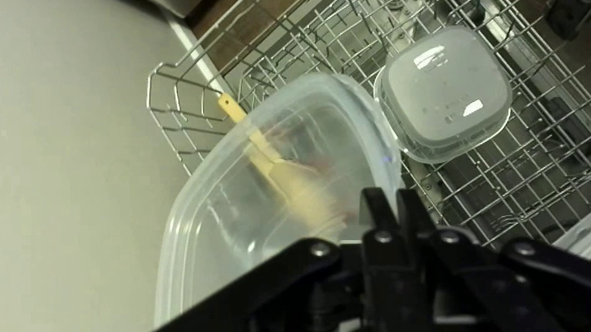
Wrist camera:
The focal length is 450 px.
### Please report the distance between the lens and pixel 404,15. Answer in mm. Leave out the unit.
741

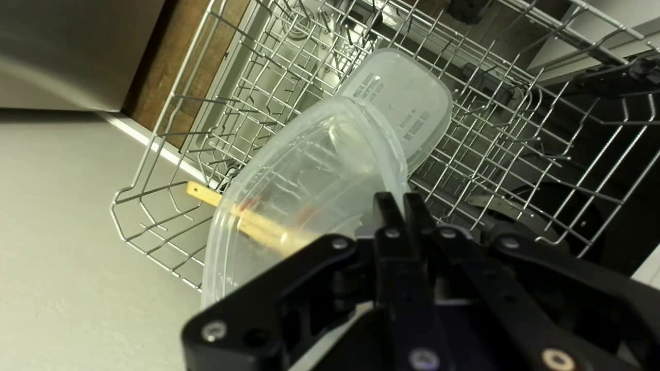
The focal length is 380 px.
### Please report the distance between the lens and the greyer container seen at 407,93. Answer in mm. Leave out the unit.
499

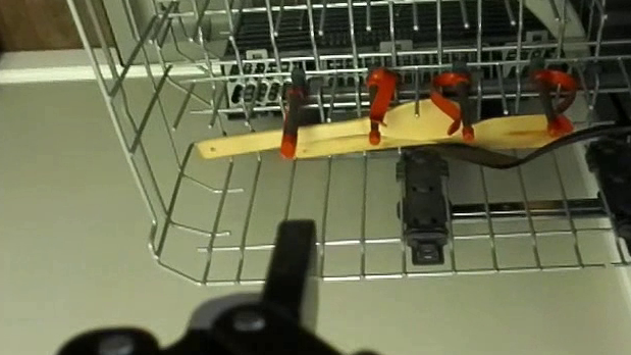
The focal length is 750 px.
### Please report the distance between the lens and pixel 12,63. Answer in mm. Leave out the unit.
1396

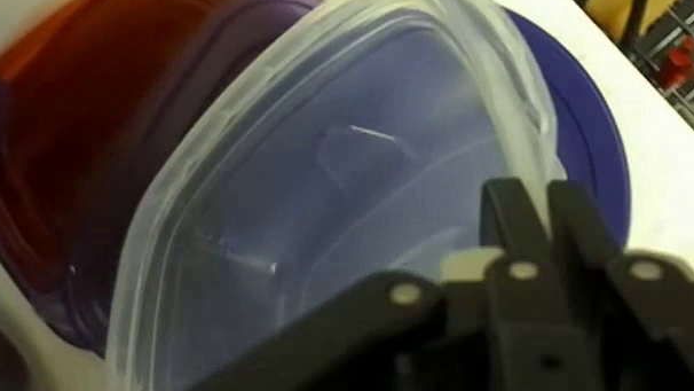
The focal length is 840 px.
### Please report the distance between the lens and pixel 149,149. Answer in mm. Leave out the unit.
429

